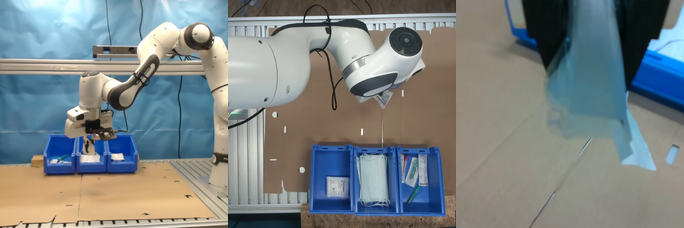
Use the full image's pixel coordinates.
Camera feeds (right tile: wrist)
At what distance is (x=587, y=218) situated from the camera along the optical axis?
0.252 metres

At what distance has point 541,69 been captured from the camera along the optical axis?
38.8 cm

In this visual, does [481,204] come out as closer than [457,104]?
Yes

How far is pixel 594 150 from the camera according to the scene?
0.303 m

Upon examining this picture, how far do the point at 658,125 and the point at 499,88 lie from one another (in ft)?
0.634

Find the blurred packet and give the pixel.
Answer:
(589, 90)

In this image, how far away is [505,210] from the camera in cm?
25.2

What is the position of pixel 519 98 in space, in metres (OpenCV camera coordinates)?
(-0.059, -0.018, 0.347)

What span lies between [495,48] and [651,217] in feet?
0.966

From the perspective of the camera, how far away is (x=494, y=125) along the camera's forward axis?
1.033 ft

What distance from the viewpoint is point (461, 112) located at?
1.063ft

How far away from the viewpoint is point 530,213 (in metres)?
0.252

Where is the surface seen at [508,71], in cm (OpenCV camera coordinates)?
(-7.9, -5.4, 37.9)

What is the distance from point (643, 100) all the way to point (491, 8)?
0.295m

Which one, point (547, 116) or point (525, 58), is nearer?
point (547, 116)

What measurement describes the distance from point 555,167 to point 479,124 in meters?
0.095

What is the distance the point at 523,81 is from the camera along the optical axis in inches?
14.51

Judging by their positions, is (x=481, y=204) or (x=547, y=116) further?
(x=547, y=116)

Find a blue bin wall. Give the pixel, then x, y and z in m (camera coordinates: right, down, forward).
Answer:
[681, 88], at (0.124, -0.029, 0.324)
